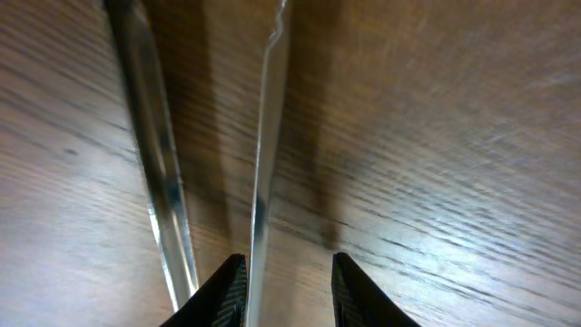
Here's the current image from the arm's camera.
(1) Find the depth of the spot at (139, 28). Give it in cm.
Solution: 7.6 cm
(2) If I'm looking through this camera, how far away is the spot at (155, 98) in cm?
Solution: 8.4 cm
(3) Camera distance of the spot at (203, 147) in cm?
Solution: 9.1 cm
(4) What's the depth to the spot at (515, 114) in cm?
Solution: 7.6 cm
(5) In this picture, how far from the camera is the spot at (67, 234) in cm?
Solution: 11.6 cm
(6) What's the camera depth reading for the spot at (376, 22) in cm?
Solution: 7.0 cm
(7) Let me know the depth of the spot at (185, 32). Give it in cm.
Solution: 7.5 cm
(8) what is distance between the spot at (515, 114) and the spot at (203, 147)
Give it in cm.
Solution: 8.7 cm
